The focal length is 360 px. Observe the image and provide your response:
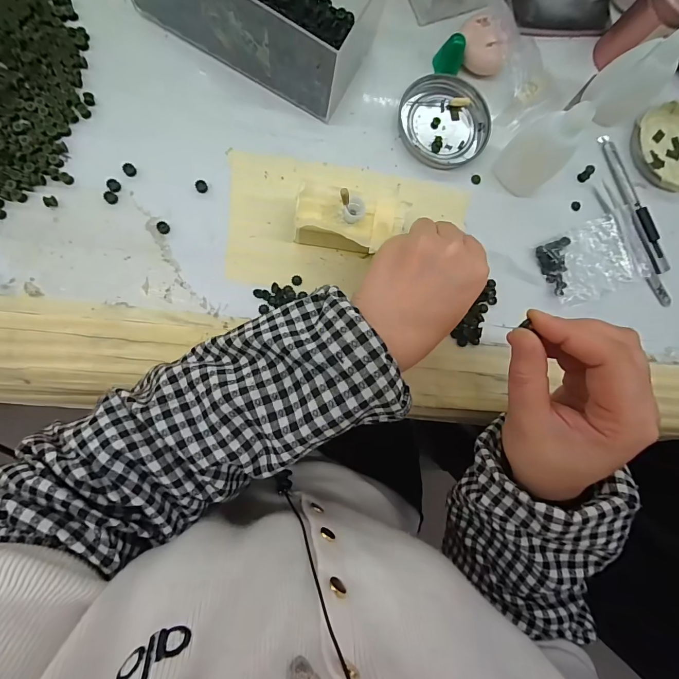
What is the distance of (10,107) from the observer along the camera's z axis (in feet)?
0.861

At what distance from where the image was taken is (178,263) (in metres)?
0.277

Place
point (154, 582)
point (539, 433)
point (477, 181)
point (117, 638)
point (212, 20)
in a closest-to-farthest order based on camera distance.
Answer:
point (117, 638)
point (154, 582)
point (539, 433)
point (212, 20)
point (477, 181)

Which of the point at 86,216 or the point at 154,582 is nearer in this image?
the point at 154,582

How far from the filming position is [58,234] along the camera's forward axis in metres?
0.267

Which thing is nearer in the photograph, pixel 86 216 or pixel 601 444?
pixel 601 444

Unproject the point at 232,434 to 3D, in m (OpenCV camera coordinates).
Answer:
(-0.062, 0.055, 0.208)

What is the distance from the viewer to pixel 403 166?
306mm

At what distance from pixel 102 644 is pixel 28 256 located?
0.255 metres

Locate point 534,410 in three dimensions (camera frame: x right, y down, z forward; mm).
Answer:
(109, 40, 200)

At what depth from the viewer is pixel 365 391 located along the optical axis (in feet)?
0.622

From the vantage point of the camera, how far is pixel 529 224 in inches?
12.45

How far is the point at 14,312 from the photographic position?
0.258m

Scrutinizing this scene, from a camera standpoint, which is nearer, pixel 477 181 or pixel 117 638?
pixel 117 638

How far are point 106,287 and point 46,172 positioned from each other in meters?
0.095

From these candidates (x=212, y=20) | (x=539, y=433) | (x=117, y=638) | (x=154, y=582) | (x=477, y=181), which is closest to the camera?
(x=117, y=638)

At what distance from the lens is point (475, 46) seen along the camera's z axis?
11.82 inches

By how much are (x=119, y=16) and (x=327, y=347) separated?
32.4cm

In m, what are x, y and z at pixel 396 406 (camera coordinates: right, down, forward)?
(0.032, 0.037, 0.201)

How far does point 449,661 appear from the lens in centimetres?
17.7

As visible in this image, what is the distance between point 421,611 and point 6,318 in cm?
33.1

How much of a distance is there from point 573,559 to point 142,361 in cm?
33.2

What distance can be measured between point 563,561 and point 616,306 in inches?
8.40
